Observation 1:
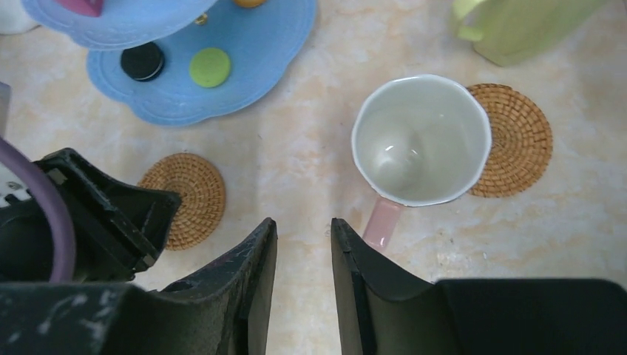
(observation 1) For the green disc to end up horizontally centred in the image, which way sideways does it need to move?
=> right
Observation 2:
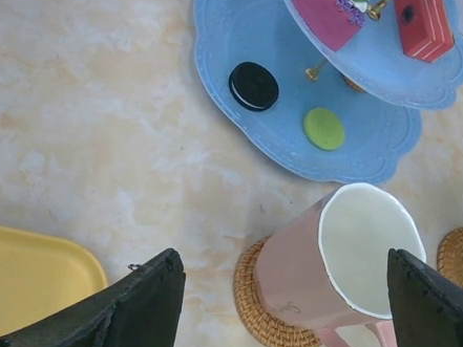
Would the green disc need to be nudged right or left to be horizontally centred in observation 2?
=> left
